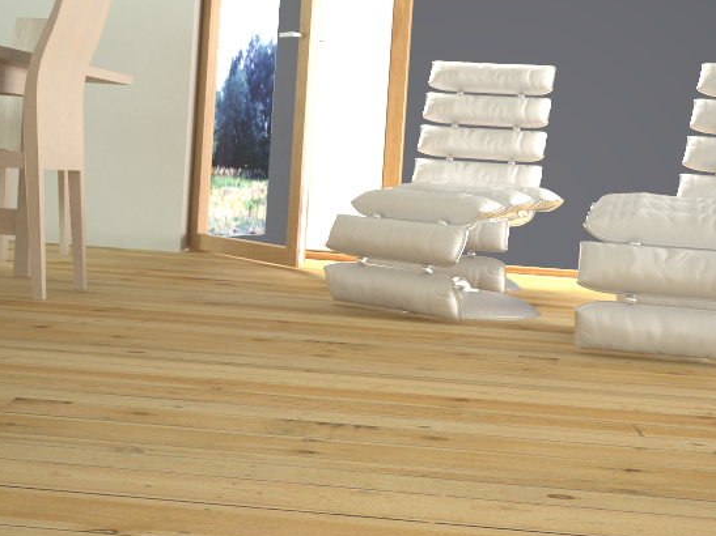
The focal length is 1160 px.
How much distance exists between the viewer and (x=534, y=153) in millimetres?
4945

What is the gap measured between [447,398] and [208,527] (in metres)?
0.97

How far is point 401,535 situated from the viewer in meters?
1.47

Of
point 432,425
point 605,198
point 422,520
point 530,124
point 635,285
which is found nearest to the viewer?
point 422,520

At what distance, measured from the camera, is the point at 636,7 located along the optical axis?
17.6 feet

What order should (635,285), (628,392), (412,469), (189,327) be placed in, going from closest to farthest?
(412,469)
(628,392)
(635,285)
(189,327)

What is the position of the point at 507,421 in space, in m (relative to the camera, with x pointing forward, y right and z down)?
(2.17, 0.28, 0.29)

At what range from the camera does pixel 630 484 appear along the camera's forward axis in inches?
69.3

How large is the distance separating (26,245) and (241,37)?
1689 millimetres

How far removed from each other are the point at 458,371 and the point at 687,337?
0.67 meters

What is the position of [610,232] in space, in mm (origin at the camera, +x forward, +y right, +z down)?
(3100, 684, -96)

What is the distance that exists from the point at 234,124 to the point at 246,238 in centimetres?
54

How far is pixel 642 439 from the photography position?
2.07 metres

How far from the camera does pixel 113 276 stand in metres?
4.37

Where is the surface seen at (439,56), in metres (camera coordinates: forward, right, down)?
(5.53, 0.39, -1.02)

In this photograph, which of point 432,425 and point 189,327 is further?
point 189,327

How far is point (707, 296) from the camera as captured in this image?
9.68 ft

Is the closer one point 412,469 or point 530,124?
point 412,469

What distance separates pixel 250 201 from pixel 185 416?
10.8 feet

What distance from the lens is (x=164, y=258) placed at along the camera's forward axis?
527 cm

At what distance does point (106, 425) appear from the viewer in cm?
200

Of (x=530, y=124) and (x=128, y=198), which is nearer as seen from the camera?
(x=530, y=124)

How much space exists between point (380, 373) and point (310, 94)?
2.56 m
